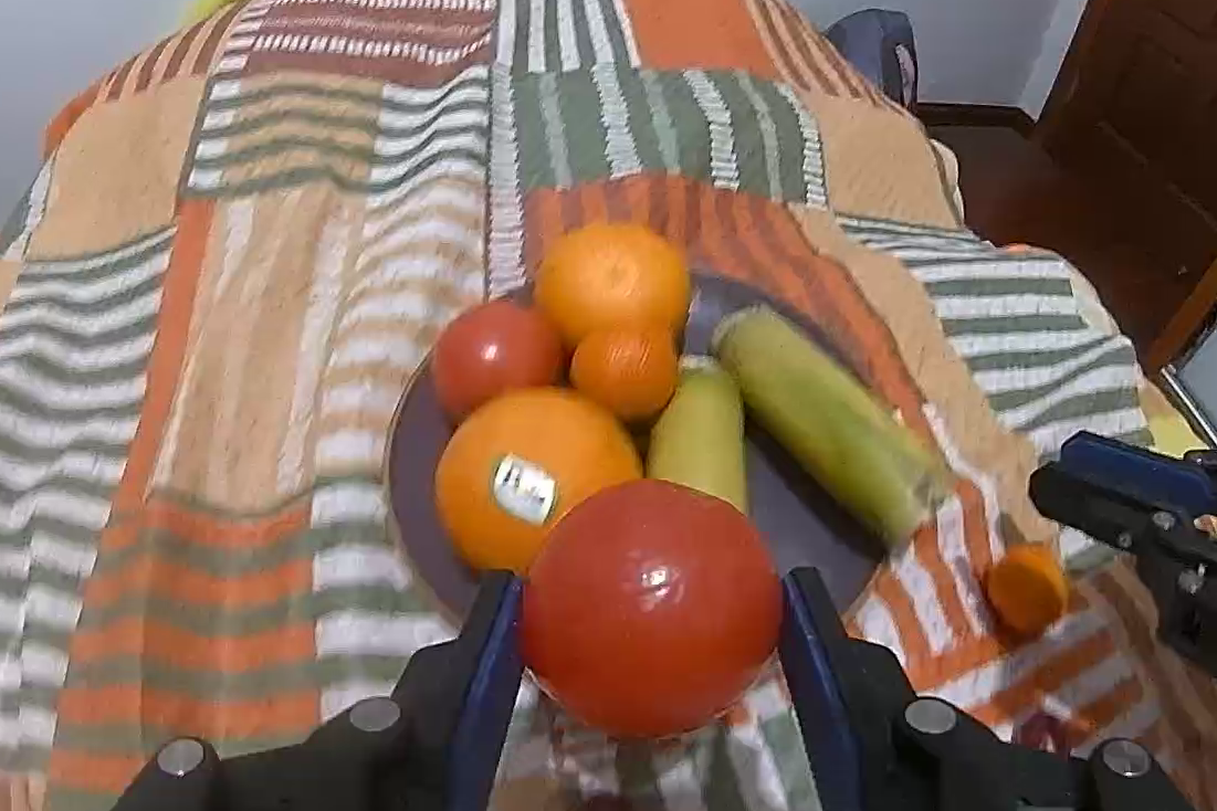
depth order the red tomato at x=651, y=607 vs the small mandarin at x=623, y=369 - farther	The small mandarin
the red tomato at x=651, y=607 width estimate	4 cm
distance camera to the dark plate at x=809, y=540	24 cm
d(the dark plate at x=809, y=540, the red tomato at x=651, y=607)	15 cm
